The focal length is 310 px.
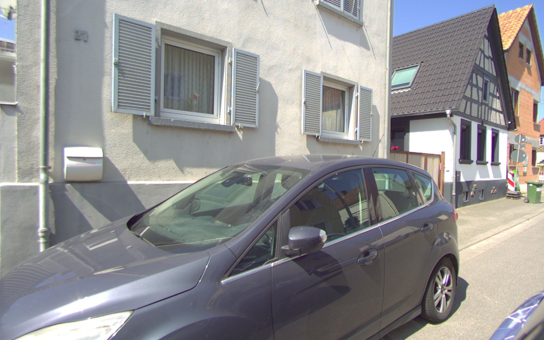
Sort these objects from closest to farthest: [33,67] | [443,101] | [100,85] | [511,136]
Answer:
[33,67], [100,85], [443,101], [511,136]

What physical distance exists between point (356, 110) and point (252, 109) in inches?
113

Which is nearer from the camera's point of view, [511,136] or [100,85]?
[100,85]

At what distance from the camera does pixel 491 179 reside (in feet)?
42.6

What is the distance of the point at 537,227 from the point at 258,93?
309 inches

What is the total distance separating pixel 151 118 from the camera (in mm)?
4094

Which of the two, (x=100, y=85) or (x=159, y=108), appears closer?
(x=100, y=85)

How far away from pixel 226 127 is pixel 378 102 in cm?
429

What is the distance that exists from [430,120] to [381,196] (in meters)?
9.09

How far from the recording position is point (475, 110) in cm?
1168

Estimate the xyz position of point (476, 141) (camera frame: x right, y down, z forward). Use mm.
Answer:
(8028, -1057, 11931)

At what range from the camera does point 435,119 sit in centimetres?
1089

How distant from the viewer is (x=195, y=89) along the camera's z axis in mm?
4927

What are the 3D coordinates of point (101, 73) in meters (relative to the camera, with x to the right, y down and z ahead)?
(-2.13, -1.17, 3.80)

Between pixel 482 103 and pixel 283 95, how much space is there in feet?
35.1

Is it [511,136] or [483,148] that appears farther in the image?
[511,136]

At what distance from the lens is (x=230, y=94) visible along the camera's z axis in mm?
4885

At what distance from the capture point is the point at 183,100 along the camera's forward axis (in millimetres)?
4837

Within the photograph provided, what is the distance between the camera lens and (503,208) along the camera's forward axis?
434 inches

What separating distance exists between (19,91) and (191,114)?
6.74 ft

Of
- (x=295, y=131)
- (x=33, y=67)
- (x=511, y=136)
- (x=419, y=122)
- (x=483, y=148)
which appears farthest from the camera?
(x=511, y=136)

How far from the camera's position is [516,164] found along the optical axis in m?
16.9

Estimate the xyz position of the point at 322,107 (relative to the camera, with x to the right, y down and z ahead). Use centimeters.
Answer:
(112, -134, 675)
